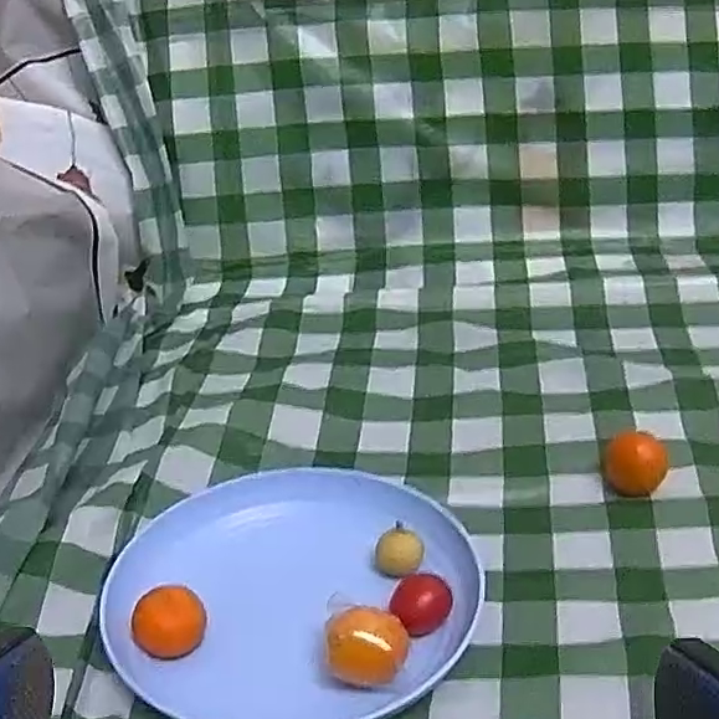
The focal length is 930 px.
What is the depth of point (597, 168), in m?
0.760
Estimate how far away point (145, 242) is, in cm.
76.8
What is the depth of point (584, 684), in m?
0.414
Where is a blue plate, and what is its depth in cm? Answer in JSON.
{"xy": [270, 545], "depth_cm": 51.9}
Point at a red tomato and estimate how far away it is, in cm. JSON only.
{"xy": [421, 601], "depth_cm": 44.9}
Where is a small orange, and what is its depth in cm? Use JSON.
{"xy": [165, 624], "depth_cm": 44.7}
